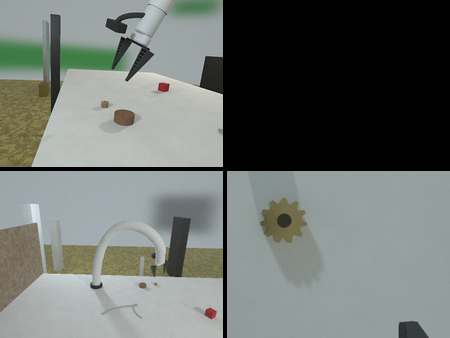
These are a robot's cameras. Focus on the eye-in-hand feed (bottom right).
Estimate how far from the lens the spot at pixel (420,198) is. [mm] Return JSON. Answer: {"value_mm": 243}
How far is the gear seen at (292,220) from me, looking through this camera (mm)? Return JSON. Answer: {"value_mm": 208}
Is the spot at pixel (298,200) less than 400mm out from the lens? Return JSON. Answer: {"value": true}
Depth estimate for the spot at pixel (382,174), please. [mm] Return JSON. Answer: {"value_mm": 235}
